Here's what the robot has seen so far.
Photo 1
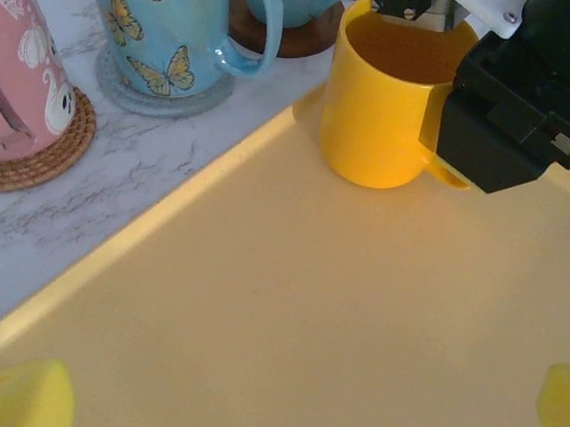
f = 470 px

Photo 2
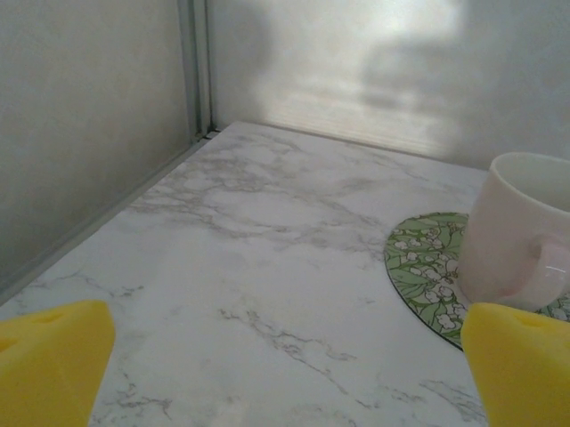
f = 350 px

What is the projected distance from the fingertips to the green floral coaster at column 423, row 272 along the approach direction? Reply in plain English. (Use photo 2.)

The gripper's remaining advance to be level with the green floral coaster at column 423, row 272 is 16.3 centimetres.

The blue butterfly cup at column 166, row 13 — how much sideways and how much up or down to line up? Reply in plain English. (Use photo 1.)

The horizontal and vertical correction to target the blue butterfly cup at column 166, row 13 is 8.6 centimetres to the left and 5.6 centimetres up.

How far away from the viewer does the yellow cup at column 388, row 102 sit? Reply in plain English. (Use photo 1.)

The camera depth at the yellow cup at column 388, row 102 is 24.5 centimetres.

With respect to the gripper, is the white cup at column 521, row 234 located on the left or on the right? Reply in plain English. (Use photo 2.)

To reach the white cup at column 521, row 234, the hand has to go right.

